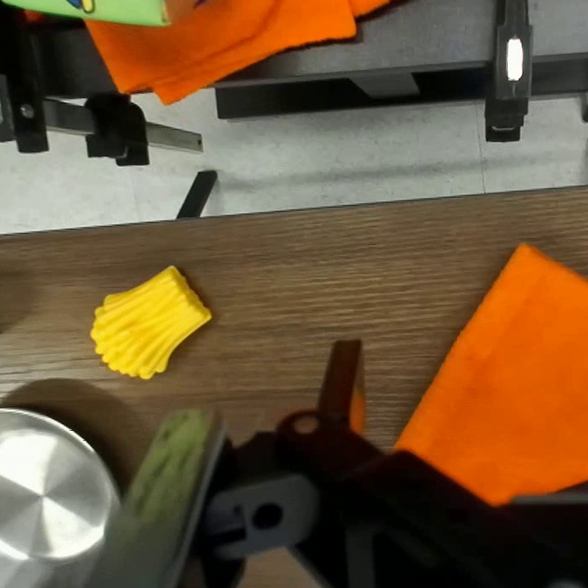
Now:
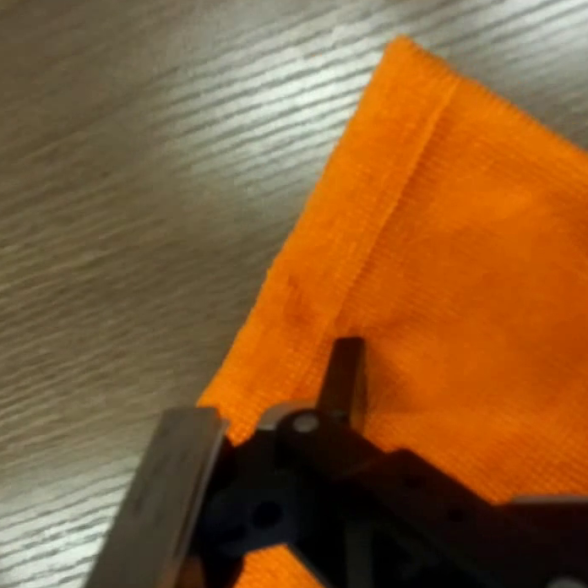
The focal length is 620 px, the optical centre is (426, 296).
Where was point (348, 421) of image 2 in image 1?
on the gripper
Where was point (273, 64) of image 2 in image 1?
hidden
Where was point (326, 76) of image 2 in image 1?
hidden
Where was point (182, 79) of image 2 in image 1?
hidden
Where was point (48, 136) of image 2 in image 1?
hidden
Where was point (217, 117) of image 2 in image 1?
hidden
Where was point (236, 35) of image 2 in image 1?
hidden
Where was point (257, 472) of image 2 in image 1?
on the gripper
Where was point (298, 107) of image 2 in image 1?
hidden
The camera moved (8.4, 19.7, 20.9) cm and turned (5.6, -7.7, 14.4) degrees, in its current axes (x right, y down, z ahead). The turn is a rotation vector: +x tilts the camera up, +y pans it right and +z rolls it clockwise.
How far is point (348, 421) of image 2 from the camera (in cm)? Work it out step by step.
In image 1: it moves with the camera, so can't triangulate
Depth ≈ 12.4 cm
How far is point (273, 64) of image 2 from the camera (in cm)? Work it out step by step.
In image 1: hidden, so can't triangulate
Depth ≈ 16.5 cm
